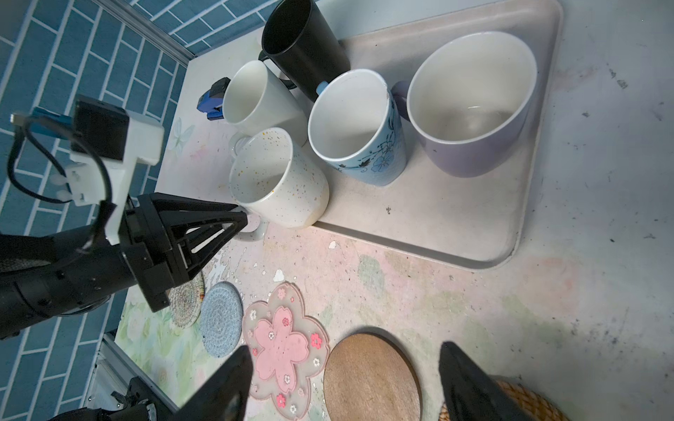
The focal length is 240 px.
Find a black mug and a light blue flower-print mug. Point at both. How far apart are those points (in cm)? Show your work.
Black mug: pixel (303, 39), depth: about 27.9 cm
Light blue flower-print mug: pixel (361, 127), depth: about 27.2 cm
Offset across the image: about 12.0 cm
Depth offset = 27.9 - 27.2 = 0.7 cm
Total distance = sqrt(offset across the image^2 + depth offset^2) = sqrt(12.0^2 + 0.7^2) = 12.0 cm
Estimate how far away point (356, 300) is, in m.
0.28
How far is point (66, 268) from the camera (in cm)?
17.3
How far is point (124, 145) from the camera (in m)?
0.16
